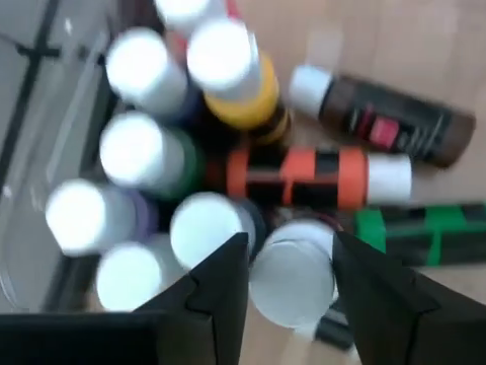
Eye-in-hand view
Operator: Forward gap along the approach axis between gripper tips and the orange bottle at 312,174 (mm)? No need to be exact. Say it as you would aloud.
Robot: forty-nine millimetres
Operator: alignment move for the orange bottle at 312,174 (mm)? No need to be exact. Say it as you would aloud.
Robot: right fifteen millimetres, then up eight millimetres
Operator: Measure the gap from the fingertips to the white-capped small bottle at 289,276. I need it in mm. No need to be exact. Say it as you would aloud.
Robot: fifteen millimetres
